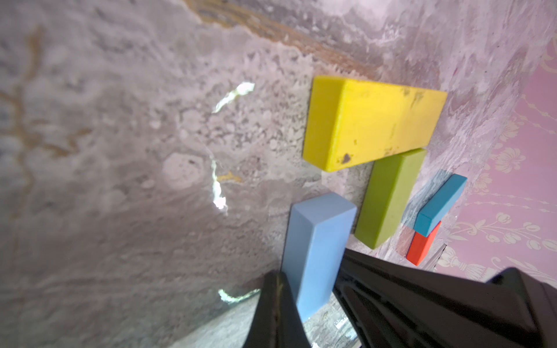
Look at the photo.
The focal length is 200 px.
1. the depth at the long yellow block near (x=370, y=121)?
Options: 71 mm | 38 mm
71 mm
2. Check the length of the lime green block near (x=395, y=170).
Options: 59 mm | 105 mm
59 mm
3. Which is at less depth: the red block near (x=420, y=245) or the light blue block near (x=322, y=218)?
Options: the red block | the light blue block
the light blue block
